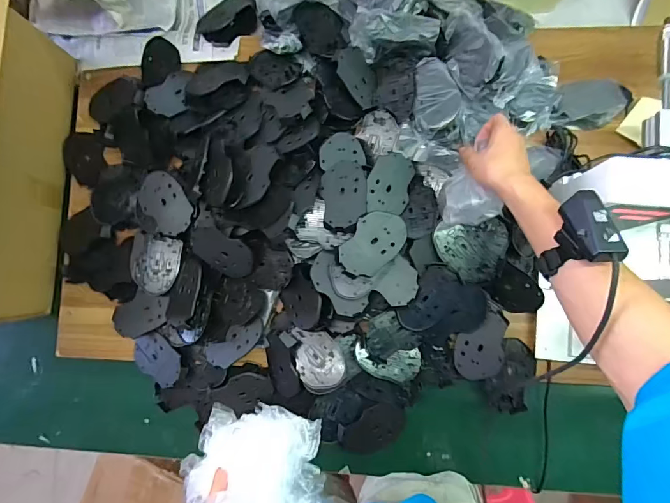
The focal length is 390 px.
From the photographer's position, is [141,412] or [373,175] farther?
[141,412]

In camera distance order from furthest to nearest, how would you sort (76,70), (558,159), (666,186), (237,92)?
(76,70)
(237,92)
(558,159)
(666,186)

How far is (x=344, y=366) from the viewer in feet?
1.984

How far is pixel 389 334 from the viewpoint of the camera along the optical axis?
61.6 cm

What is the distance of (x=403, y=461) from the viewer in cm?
65.5

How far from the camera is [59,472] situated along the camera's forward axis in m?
1.534

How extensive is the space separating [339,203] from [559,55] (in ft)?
1.790

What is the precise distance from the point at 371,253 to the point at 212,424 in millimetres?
309

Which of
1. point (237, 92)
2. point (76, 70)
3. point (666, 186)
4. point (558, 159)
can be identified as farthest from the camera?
point (76, 70)

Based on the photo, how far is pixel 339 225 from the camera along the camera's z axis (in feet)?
1.926

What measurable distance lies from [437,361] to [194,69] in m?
0.679

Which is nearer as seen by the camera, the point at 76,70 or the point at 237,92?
the point at 237,92

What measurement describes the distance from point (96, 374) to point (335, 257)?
51.7 cm

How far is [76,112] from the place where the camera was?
0.755 meters

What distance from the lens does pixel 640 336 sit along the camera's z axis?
1.089 ft

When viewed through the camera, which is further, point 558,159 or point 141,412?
point 141,412

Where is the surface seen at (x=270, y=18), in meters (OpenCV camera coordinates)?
(-0.112, -0.403, 0.670)

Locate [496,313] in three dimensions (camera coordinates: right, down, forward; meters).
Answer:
(0.256, 0.098, 0.612)

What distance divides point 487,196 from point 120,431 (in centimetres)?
74.9

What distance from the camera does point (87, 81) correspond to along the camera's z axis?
2.447ft

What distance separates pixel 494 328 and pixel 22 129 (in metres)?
0.861

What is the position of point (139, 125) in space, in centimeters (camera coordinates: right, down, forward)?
(-35.2, -22.7, 69.5)

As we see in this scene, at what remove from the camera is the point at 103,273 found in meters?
0.703
